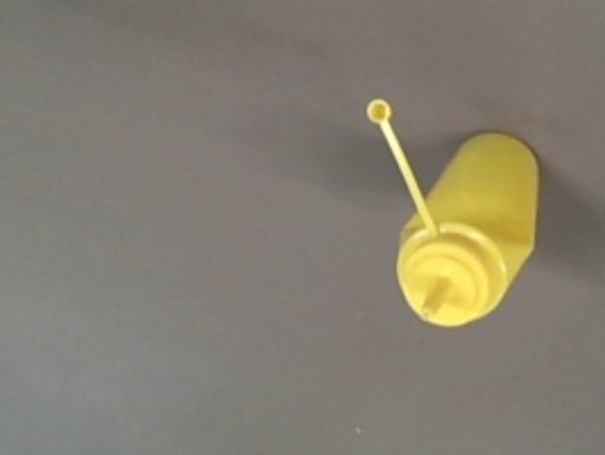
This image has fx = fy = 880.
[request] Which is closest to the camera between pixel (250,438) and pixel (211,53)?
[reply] pixel (211,53)
